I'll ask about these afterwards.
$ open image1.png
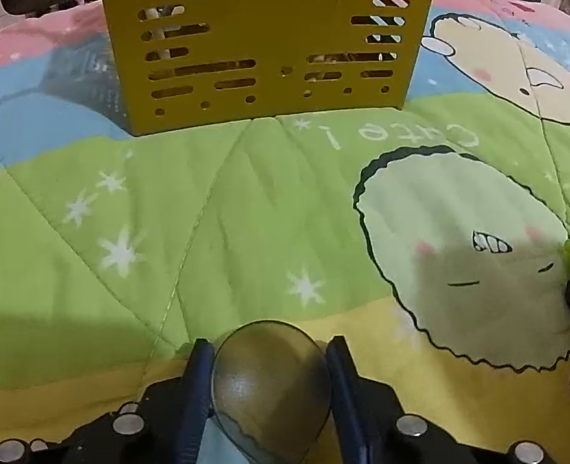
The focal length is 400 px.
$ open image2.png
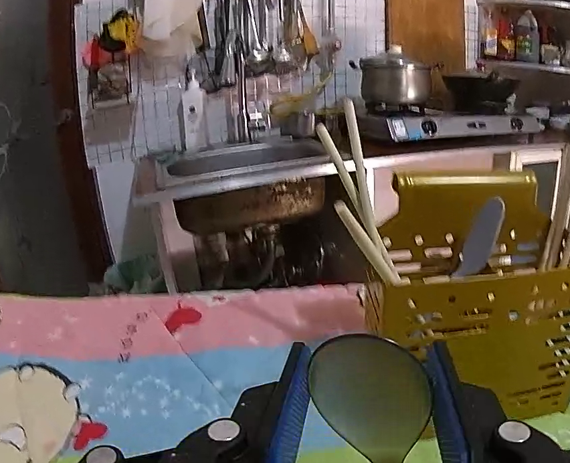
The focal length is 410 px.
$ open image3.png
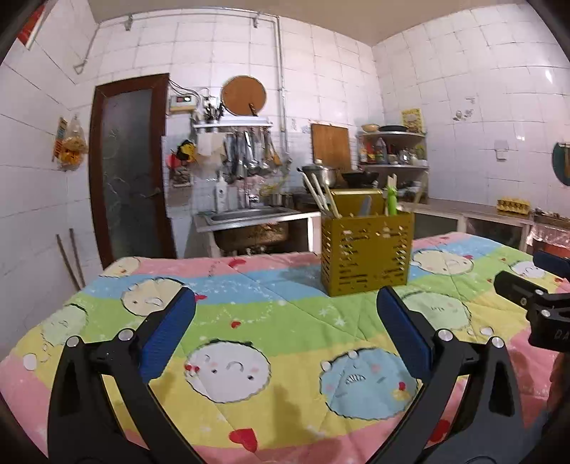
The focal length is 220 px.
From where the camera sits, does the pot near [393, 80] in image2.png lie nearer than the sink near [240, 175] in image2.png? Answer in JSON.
{"value": false}
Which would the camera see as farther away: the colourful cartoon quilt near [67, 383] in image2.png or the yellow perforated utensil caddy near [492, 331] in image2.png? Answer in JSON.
{"value": "colourful cartoon quilt"}
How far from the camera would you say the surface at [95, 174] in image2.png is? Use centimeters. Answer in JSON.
{"value_cm": 140.6}
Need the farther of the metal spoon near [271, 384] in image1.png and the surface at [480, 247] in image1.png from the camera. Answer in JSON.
{"value": "surface at [480, 247] in image1.png"}
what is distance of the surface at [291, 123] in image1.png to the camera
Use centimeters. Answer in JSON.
{"value_cm": 19.4}
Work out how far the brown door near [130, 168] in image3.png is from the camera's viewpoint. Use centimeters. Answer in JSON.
{"value_cm": 126.8}
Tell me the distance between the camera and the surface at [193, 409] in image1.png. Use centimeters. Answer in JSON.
{"value_cm": 8.7}
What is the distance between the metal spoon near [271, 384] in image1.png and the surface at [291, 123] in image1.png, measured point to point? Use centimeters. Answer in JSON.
{"value_cm": 12.8}
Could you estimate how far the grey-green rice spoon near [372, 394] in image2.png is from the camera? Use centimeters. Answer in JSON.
{"value_cm": 10.8}
